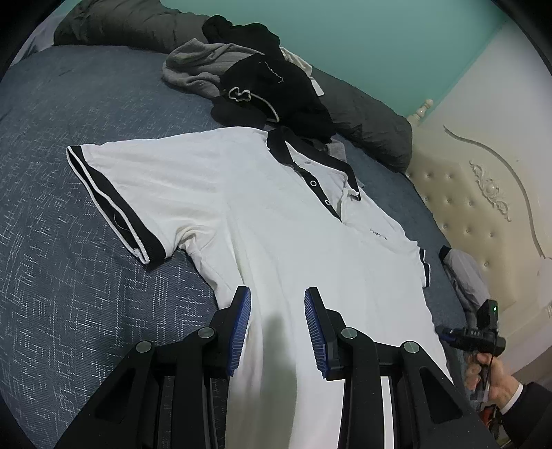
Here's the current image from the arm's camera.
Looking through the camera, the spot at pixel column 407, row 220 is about 64.5 centimetres away.
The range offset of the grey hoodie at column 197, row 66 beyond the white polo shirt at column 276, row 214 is 10.9 centimetres.
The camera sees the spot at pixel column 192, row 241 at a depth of 15.8 centimetres.
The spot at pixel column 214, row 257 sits 16.2 centimetres from the camera.
